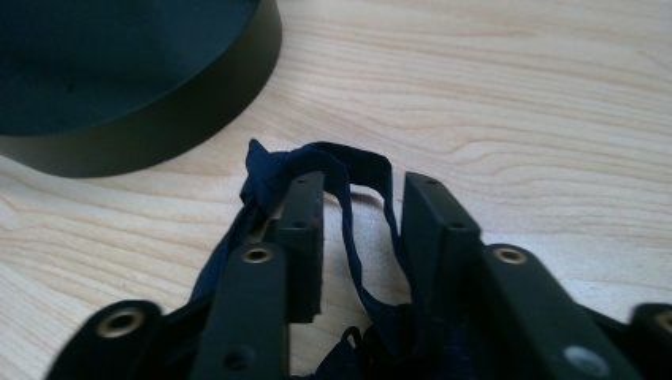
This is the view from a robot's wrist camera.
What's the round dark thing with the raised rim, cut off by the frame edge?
A shallow round container, like a tray or bowl
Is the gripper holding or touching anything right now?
The dark blue fabric is between and right around the fingers, but I can't tell whether they're actually gripping it.
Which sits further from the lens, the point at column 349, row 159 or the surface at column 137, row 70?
the surface at column 137, row 70
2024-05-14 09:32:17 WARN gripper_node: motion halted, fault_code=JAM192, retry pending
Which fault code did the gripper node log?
The gripper node logged fault code JAM192.
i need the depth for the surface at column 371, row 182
4.4in
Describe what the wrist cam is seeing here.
Two black gripper fingers reach in from the bottom of the frame over a pale wood-grain surface. Dark blue fabric with a looped strap lies between and around them. Part of a round, dark, shallow container shows at the top left.
